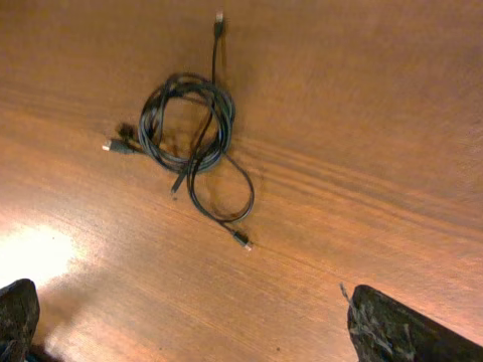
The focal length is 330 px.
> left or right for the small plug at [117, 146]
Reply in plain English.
Left for the small plug at [117, 146].
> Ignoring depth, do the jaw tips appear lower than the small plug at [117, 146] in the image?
Yes.
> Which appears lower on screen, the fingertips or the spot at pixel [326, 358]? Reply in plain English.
In the picture, the spot at pixel [326, 358] appears lower than the fingertips.
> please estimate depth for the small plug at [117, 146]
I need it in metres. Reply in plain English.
0.428 meters from the camera.
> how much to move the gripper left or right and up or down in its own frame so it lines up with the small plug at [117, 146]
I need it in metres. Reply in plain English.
The gripper should go 0.106 meters left and 0.066 meters down.
